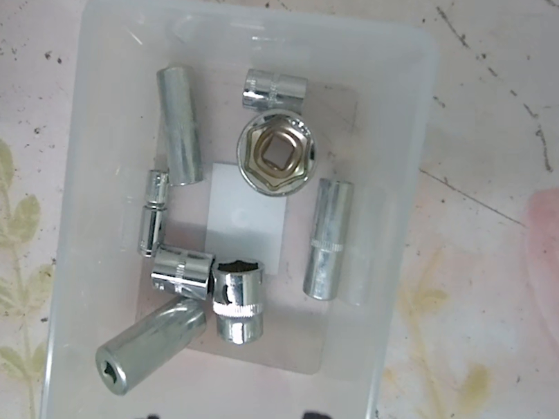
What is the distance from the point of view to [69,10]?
208 mm

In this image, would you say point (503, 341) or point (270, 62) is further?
point (503, 341)

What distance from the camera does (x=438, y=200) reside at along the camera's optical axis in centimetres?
21.8

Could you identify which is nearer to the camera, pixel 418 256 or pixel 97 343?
pixel 97 343

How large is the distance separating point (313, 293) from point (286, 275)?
1.9cm

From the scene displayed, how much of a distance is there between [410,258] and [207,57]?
0.412 ft

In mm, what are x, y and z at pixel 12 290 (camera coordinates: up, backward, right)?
(-39, -227, -138)

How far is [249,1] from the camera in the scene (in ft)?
0.68

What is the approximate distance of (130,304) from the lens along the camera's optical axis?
22.2cm

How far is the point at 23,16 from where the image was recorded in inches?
8.20

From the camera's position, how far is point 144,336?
0.627 ft

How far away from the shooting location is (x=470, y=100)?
21.2cm

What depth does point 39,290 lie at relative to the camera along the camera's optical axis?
22.7 centimetres

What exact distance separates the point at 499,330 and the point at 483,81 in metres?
0.10

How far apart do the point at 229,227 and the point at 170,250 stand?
2.9 cm

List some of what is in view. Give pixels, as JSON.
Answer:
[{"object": "storage box", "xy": [411, 131]}]

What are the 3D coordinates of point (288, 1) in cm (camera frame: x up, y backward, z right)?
(8.8, -20.7, 0.3)

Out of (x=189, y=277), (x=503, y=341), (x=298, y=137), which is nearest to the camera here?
(x=298, y=137)
